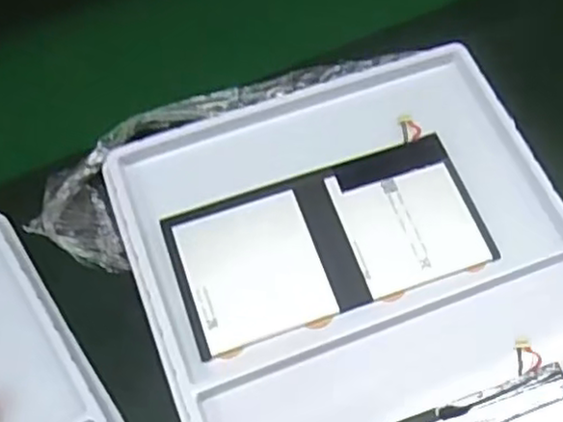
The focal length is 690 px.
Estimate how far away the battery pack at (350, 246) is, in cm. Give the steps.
Opposite edges: (182, 292), (470, 196)
Physical span ≈ 17.4 cm
Apparent span = √((470 − 182)² + (292 − 196)²) = 304 px
Distance from the camera = focal length × physical span / apparent span = 690 × 17.4 / 304 = 39.5 cm
